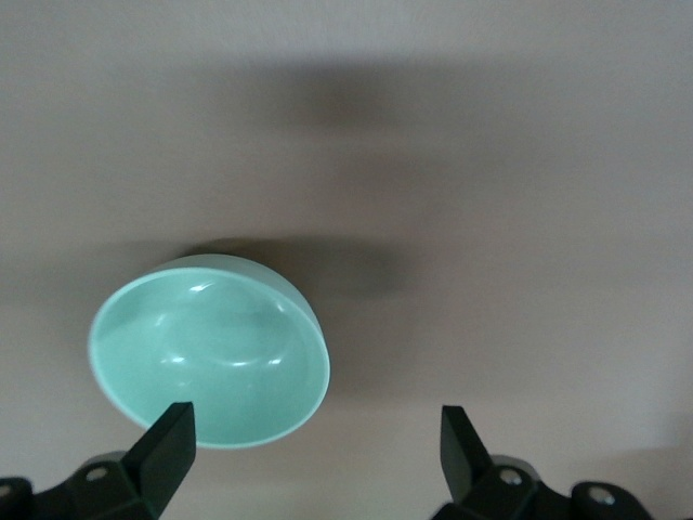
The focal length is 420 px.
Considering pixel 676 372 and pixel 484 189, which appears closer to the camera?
pixel 484 189

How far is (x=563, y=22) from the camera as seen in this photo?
0.694ft

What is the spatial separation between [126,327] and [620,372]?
35.8 cm

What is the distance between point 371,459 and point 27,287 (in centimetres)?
29.5

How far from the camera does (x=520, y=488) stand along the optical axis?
99mm

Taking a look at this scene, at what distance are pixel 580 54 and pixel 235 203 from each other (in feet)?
0.679

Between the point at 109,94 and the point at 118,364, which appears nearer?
the point at 109,94

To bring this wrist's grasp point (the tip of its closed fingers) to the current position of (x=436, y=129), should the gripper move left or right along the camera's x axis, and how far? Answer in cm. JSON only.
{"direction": "right", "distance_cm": 6.0}

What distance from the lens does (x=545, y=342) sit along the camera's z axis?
0.309m

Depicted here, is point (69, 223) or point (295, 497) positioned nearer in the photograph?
point (69, 223)

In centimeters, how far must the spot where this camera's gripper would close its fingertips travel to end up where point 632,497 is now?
10.2

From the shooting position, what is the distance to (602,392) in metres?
0.336

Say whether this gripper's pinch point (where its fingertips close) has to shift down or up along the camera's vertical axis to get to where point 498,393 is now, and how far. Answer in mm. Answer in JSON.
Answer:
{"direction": "down", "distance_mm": 45}

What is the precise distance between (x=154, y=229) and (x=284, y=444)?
0.210 metres

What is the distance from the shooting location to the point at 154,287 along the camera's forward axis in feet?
0.807

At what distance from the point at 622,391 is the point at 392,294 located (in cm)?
21.5

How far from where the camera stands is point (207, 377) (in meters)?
0.295

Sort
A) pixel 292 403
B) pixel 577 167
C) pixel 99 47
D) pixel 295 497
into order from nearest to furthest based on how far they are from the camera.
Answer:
1. pixel 99 47
2. pixel 577 167
3. pixel 292 403
4. pixel 295 497

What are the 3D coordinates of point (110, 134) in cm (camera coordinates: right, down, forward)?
(-13.2, -7.0, 23.1)

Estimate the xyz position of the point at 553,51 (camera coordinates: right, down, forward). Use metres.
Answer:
(0.107, -0.110, 0.218)

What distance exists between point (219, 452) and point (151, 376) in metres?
0.123

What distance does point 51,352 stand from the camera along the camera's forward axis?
0.301 metres

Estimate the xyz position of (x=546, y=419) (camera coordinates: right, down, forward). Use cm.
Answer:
(16.5, 13.2, 34.8)

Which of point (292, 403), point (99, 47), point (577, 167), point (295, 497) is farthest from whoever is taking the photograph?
point (295, 497)

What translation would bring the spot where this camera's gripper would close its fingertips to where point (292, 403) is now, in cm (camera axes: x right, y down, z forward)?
(-2.6, 3.4, 11.2)

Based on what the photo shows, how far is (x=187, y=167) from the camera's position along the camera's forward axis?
0.789ft

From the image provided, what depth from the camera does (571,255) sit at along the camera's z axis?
0.275 meters
